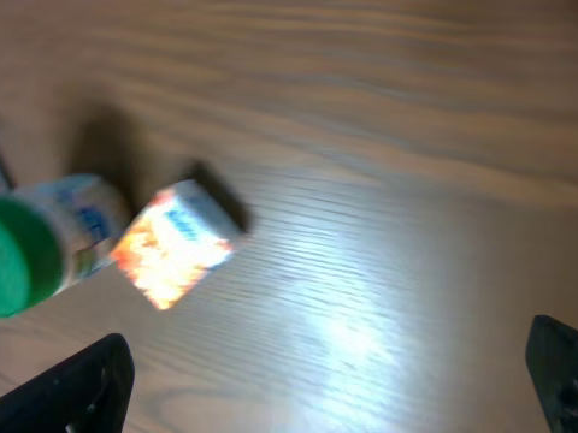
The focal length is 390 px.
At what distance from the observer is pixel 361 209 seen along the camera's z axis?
0.746ft

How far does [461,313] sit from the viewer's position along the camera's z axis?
0.23m

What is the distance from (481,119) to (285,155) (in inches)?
4.27

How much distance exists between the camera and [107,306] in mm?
323

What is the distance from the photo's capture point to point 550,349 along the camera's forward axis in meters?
0.08

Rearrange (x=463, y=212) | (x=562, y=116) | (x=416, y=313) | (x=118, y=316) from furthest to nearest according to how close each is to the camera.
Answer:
(x=118, y=316)
(x=416, y=313)
(x=463, y=212)
(x=562, y=116)

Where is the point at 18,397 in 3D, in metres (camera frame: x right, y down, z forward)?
(-0.043, 0.029, 0.065)

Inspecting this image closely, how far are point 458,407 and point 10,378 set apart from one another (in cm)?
41.1

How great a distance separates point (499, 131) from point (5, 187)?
34.8cm

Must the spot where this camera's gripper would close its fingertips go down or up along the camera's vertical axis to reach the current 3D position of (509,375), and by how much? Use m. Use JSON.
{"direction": "down", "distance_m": 0.063}

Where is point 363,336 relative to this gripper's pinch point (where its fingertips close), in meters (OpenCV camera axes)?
(0.042, 0.044, 0.159)

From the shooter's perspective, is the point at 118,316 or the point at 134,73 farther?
the point at 118,316

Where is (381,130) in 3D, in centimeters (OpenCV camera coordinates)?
(5.1, -4.7, 21.1)

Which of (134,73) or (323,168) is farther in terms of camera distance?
(134,73)

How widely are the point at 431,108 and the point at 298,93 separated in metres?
0.07

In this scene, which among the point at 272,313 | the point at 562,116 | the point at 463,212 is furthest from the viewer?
the point at 272,313

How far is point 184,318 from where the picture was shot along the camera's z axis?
0.984 ft

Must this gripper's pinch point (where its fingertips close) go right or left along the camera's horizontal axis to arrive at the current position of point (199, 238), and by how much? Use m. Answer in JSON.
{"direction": "left", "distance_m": 0.060}

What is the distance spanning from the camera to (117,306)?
0.32 m

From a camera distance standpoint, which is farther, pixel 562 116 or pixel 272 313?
pixel 272 313

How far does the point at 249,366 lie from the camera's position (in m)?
0.29

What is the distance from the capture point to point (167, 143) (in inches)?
10.09

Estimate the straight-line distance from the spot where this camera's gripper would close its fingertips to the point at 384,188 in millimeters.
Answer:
142

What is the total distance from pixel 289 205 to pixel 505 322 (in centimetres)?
14.6

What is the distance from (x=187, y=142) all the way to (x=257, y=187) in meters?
0.05

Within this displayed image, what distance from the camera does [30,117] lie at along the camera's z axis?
0.29 meters

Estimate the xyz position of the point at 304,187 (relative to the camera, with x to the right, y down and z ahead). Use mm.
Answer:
(10, -18, 235)
